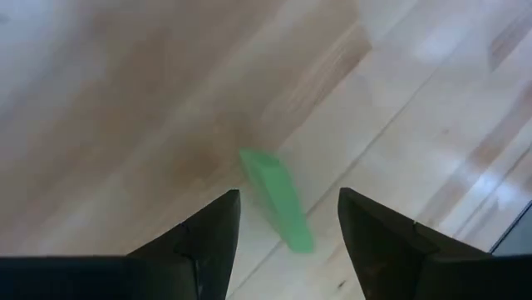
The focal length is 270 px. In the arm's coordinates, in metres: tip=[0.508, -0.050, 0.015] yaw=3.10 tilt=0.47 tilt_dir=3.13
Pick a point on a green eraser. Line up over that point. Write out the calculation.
Green eraser: pixel (267, 171)
Going straight down, the gripper lands at: (266, 178)
Gap right in the picture ≈ 0.001 m
Gap up in the picture ≈ 0.004 m
Picture right, in the arm's axes = (cos(yaw), sin(yaw)) = (cos(3.10), sin(3.10)) = (-0.999, 0.042)
Picture up, in the arm's axes = (-sin(yaw), cos(yaw)) = (-0.042, -0.999)
Move = gap right · picture right + gap up · picture up = 0.001 · (-0.999, 0.042) + 0.004 · (-0.042, -0.999) = (-0.001, -0.004) m
New position = tip + move = (0.508, -0.050) + (-0.001, -0.004) = (0.507, -0.054) m
Distance to move = √((-0.001)² + (-0.004)²) = 0.004 m
Lined up to begin with (within 0.02 m)? 0.004 < 0.02, so yes
